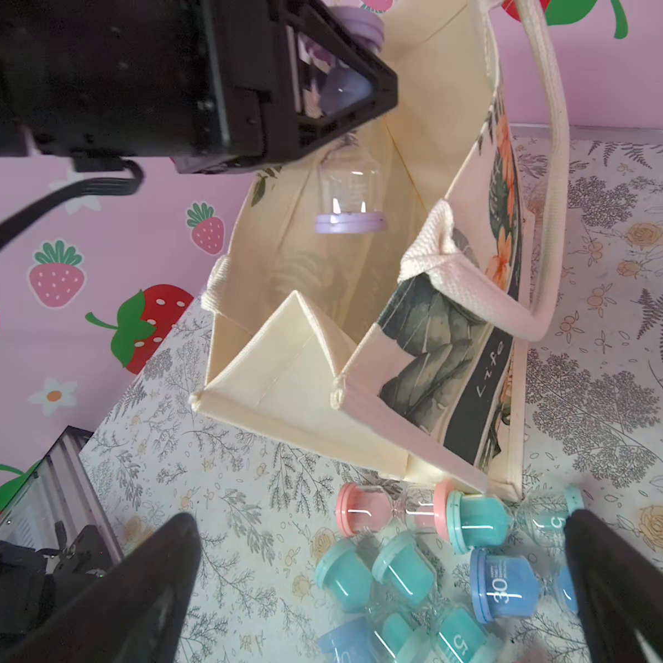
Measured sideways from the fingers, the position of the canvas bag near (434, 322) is 1in right.
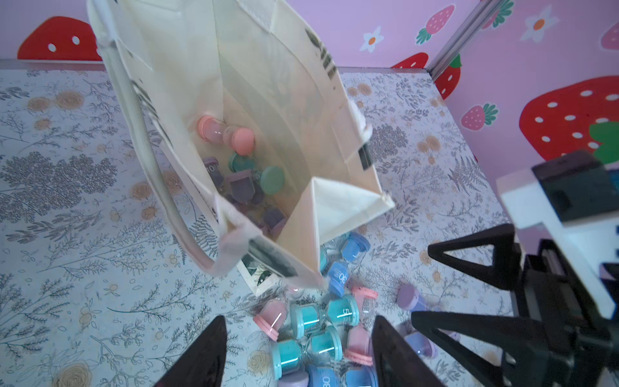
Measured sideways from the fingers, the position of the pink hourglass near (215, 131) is 6in left.
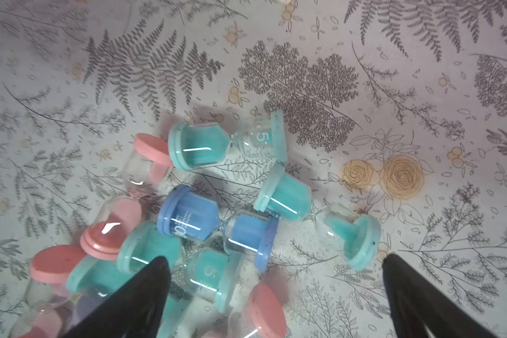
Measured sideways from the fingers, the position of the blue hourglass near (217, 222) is 2in left.
